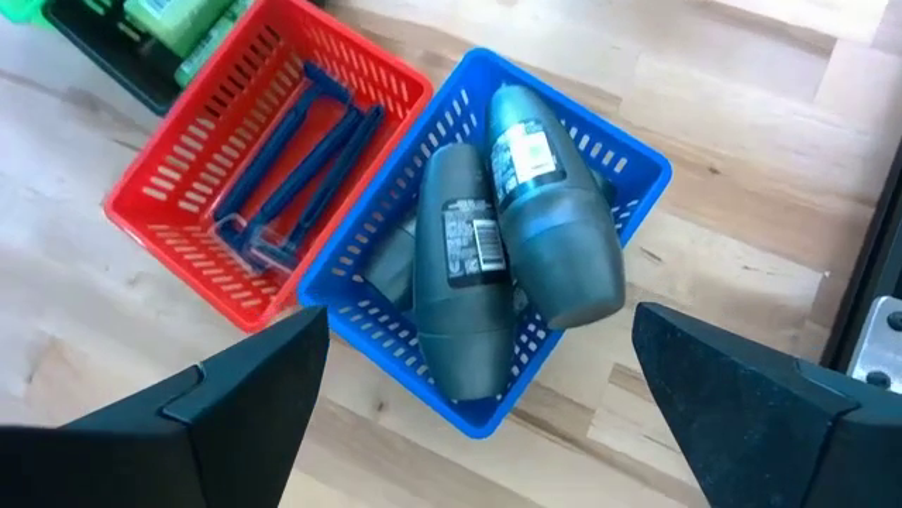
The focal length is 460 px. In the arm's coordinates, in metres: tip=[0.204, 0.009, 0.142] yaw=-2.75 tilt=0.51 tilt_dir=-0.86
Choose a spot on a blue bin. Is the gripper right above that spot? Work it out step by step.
Blue bin: at (374, 326)
Where the gripper would land: (510, 322)
Error right in the picture ≈ -0.070 m
Error up in the picture ≈ -0.005 m
Picture right, in the arm's axes = (cos(yaw), sin(yaw)) = (cos(-2.75), sin(-2.75)) = (-0.924, -0.382)
Picture up, in the arm's axes = (-sin(yaw), cos(yaw)) = (0.382, -0.924)
Move = error right * picture right + error up * picture up = -0.070 * (-0.924, -0.382) + (-0.005) * (0.382, -0.924) = (0.063, 0.031) m
New position = tip + move = (0.204, 0.009) + (0.063, 0.031) = (0.267, 0.040) m
Distance to move = sqrt(0.063^2 + 0.031^2) = 0.070 m
Lined up (within 0.02 m)? 0.070 >= 0.02, so no
